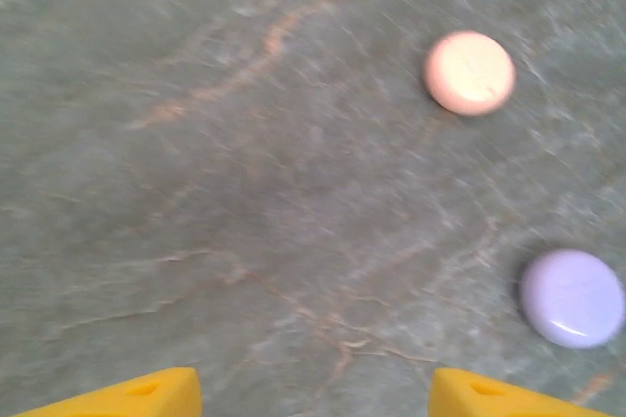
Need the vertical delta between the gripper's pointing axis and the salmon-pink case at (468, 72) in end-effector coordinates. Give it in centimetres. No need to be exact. 5 centimeters up
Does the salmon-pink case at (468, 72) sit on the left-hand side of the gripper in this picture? no
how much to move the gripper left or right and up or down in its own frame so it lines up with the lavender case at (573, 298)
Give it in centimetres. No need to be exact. 13 centimeters right, 5 centimeters down
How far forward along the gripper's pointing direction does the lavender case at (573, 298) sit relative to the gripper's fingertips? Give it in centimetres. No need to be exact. around 11 centimeters
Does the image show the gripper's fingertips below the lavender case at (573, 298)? yes
